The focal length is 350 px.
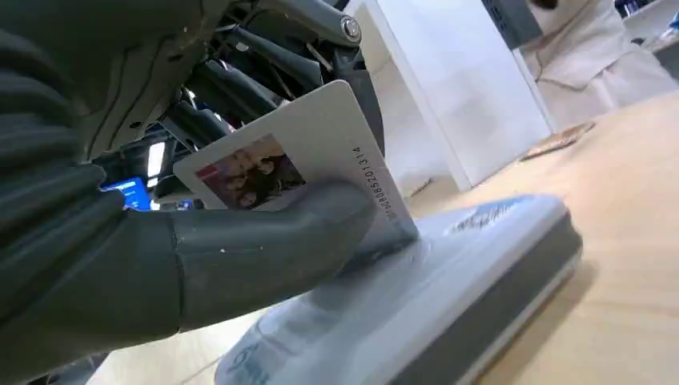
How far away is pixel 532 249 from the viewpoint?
10.0 centimetres

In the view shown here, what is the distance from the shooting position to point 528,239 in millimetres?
101

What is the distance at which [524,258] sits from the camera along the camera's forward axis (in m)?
0.098

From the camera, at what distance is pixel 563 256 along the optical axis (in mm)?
106

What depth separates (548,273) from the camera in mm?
102

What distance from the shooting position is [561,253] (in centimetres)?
10.6

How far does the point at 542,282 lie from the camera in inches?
3.95

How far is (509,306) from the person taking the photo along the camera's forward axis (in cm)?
9.3

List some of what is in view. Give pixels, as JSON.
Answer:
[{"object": "white plastic card", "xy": [308, 164]}]

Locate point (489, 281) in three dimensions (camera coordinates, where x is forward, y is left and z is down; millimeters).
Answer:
(91, -38, 22)

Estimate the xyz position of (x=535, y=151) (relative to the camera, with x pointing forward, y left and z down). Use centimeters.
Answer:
(34.9, -19.0, -4.7)
